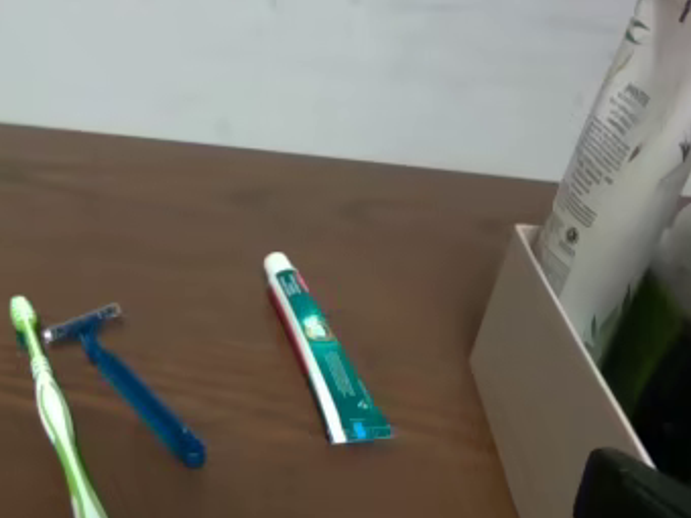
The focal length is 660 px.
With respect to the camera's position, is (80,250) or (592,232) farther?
(80,250)

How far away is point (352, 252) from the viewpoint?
48.2 centimetres

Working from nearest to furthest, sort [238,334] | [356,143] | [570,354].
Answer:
1. [570,354]
2. [238,334]
3. [356,143]

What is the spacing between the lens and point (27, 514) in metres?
0.259

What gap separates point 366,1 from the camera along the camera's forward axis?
0.549 m

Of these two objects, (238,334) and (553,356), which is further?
(238,334)

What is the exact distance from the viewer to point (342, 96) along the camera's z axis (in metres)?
0.592

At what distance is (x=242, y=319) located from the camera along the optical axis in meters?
0.394

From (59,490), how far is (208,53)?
405 mm

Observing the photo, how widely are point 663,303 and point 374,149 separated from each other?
35.6 cm

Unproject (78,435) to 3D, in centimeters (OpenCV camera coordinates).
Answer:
(-12.6, 8.4, 29.8)

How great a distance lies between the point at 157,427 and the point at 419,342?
0.169 m

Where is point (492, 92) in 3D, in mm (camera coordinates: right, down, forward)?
(126, -146, 598)

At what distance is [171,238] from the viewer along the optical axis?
1.510 feet

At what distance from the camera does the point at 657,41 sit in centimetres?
28.1

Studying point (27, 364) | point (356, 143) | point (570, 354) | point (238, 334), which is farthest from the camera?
point (356, 143)

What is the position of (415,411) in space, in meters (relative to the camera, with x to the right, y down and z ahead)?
(0.035, 0.079, 0.353)

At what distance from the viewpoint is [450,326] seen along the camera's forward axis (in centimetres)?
42.3

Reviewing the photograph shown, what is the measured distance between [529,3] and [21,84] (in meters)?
0.446

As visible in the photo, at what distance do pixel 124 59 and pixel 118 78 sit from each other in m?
0.018

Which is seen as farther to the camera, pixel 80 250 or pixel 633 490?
pixel 80 250

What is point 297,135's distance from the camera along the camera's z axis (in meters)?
0.609

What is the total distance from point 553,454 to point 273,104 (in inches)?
16.19
